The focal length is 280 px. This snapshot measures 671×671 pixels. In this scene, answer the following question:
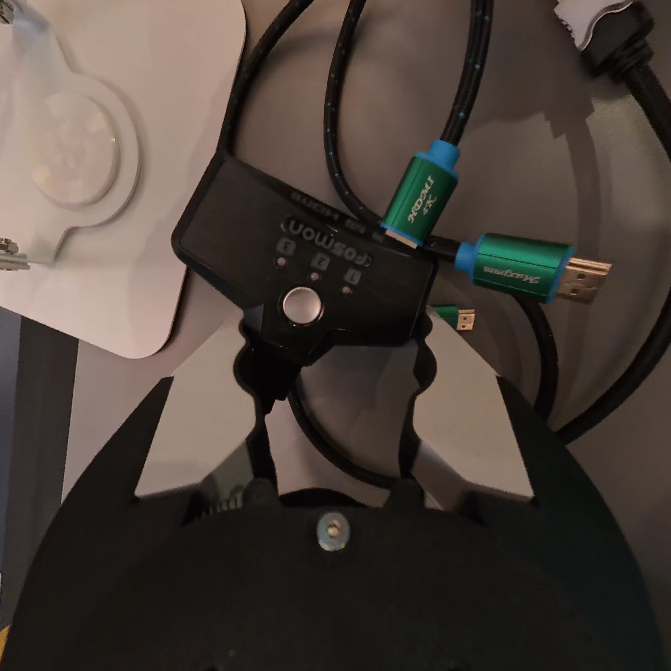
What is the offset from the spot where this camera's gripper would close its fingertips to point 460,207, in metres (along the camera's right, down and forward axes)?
(0.068, -0.054, 0.002)

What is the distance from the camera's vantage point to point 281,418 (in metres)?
0.18

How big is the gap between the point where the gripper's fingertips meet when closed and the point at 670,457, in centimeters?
20.2

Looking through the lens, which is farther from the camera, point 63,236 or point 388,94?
point 63,236

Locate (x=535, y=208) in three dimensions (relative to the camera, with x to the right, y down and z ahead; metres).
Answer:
(0.106, -0.067, 0.149)

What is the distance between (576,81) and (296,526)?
222mm

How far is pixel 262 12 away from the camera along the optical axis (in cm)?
15.5

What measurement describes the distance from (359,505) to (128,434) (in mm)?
159

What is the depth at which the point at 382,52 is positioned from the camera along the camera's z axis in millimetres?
149

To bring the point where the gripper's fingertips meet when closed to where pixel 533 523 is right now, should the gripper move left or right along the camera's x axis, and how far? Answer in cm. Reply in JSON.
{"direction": "right", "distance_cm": 3.8}

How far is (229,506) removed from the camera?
6.9 cm

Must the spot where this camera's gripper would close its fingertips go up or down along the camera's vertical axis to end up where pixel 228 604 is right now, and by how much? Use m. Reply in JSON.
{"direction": "down", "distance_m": 0.055}

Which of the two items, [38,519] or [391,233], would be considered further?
[38,519]

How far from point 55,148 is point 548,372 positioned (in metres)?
0.31

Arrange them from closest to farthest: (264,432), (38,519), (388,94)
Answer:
1. (264,432)
2. (388,94)
3. (38,519)

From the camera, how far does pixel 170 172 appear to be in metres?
0.17

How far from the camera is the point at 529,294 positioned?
0.327 feet

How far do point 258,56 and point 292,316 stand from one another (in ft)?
0.49

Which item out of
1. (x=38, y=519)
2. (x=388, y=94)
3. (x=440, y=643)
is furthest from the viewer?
(x=38, y=519)

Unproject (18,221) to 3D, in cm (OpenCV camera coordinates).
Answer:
(-20.8, -7.5, 18.5)

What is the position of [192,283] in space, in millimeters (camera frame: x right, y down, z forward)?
(-92, -33, 181)

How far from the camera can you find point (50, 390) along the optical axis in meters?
0.21

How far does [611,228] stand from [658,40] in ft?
0.28

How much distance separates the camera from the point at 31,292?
0.19m

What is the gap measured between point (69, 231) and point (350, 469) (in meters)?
0.24

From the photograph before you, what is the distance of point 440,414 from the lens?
0.247 ft

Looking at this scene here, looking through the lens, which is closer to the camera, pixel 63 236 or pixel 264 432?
pixel 264 432
